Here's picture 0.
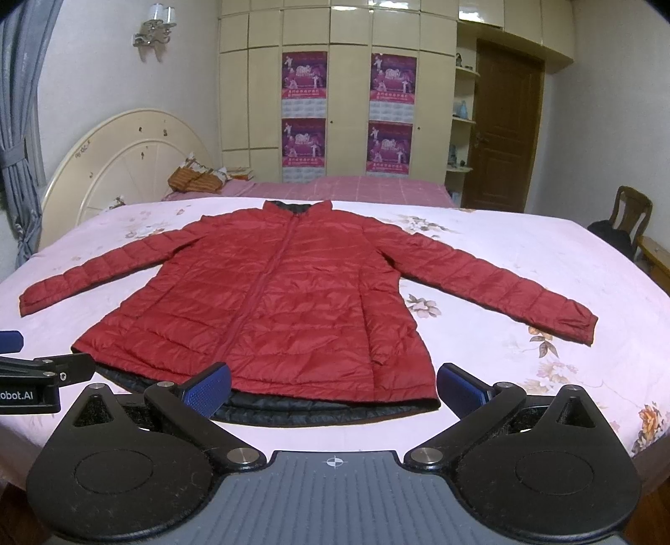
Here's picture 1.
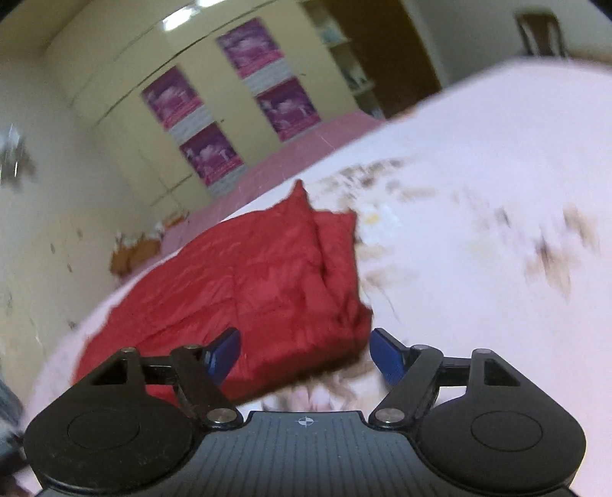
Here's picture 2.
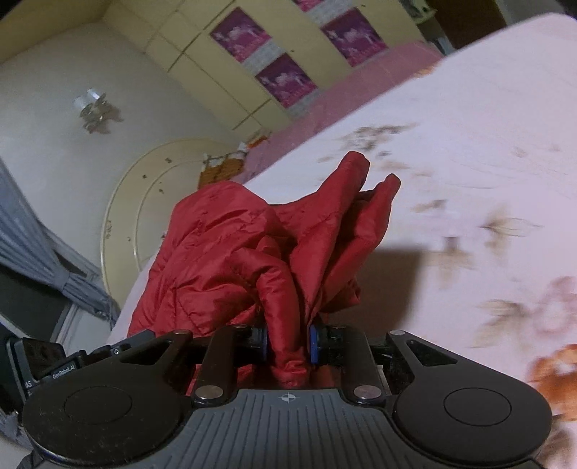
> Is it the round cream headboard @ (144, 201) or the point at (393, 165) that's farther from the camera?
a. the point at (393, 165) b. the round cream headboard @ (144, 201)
b. the round cream headboard @ (144, 201)
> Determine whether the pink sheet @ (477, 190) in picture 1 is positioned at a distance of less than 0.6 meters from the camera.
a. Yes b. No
a. Yes
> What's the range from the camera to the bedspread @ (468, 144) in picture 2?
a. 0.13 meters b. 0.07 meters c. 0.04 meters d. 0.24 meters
d. 0.24 meters
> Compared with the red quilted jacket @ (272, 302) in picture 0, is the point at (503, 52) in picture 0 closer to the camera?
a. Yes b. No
b. No
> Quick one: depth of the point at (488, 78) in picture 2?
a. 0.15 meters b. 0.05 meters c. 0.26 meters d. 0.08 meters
c. 0.26 meters
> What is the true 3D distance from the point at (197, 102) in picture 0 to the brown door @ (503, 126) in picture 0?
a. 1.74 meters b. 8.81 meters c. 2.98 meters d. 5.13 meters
c. 2.98 meters
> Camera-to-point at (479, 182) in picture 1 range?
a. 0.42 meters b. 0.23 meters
b. 0.23 meters
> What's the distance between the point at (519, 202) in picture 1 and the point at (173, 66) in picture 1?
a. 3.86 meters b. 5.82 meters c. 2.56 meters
c. 2.56 meters
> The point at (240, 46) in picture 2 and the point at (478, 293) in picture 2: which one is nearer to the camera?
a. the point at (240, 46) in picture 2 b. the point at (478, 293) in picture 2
b. the point at (478, 293) in picture 2
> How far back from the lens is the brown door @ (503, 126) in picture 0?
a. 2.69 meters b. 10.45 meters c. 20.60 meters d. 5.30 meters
a. 2.69 meters
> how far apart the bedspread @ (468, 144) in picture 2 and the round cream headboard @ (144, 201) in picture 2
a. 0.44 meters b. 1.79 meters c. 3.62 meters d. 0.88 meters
b. 1.79 meters
